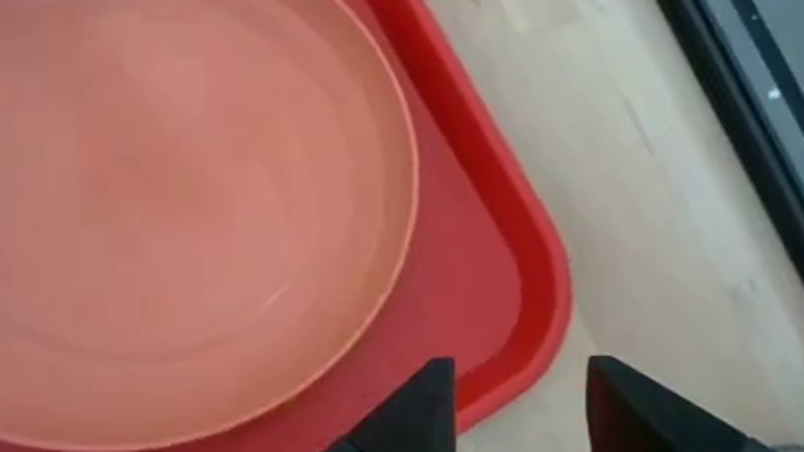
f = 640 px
Is the robot's tool lined up with the tray at pixel 478,309, allowing 1.3 in of error? (Y/N)
Answer: N
lateral offset of the plate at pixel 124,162 from the gripper fingers? Reply in plain English.
Answer: 6.4 in to the left, roughly.
What is the forward (approach-axis) distance from the jaw tips to the tray at pixel 478,309? Reply in plain English.
Answer: 8.1 in.
Forward gap along the gripper's axis between gripper tips and the plate? Reply in plain English.
Answer: Roughly 7.5 in.
